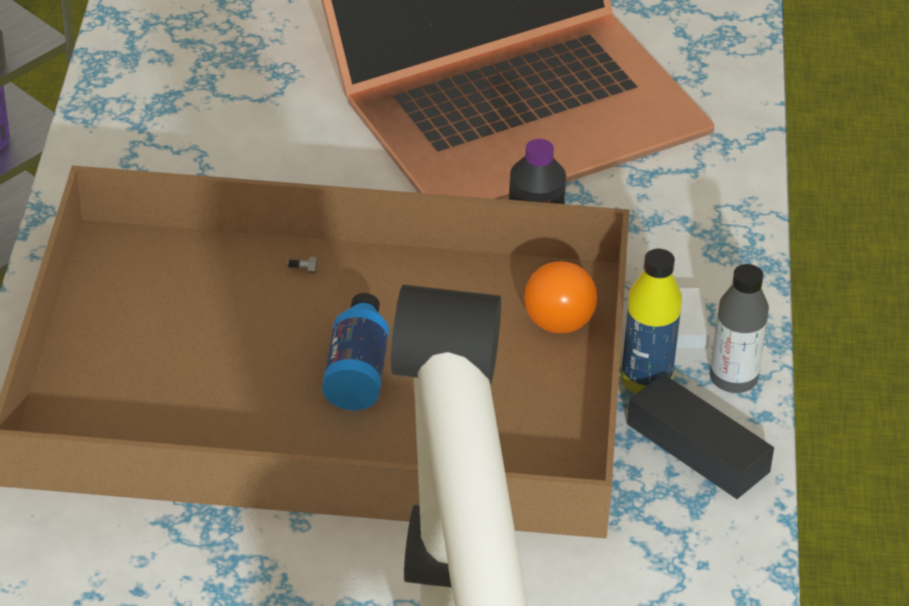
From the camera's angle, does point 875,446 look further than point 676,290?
Yes

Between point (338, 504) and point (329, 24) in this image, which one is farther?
point (329, 24)

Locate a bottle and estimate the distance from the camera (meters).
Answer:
(356, 355), 2.539 meters

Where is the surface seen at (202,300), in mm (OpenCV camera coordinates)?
(-266, -3, 2676)

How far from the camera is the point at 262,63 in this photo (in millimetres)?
2976

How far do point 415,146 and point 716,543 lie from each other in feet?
2.123

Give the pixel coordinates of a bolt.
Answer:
(305,264)

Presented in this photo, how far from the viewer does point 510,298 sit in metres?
2.690

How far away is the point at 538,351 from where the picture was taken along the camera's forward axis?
2632 millimetres

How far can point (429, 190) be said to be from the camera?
2.800m

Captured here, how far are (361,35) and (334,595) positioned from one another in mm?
785

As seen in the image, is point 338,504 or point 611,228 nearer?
point 338,504

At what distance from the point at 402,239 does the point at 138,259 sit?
0.285m

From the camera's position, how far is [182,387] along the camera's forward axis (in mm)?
2582

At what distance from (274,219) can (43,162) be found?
0.291 m

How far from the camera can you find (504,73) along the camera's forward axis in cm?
295.2

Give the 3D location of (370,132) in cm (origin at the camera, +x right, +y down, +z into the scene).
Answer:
(-9.6, -19.5, 288.9)

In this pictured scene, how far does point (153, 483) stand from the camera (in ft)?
8.062

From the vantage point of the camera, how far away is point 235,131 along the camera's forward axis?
2884 millimetres
